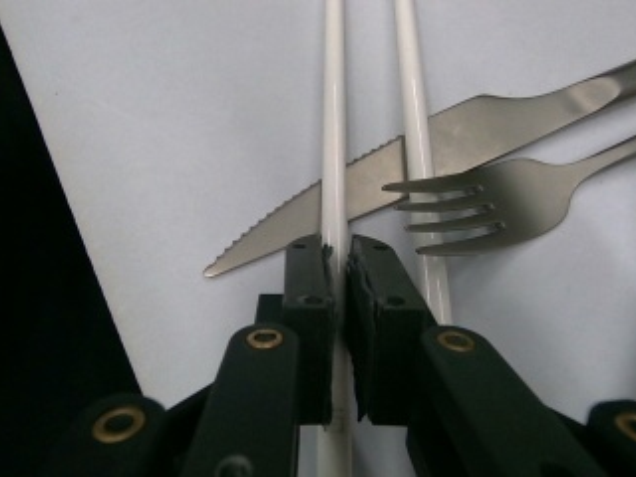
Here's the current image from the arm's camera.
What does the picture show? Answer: A black gripper is around one of two thin white sticks, with a metal knife and fork lying across the sticks' path on a pale surface.
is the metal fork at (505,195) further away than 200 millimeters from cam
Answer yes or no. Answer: no
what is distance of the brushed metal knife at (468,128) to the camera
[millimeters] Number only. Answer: 130
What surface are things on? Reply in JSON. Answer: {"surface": "plain, pale grey-white flat surface"}
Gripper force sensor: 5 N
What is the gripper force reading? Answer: The gripper force reading is 5 N.
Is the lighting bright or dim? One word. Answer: Dim
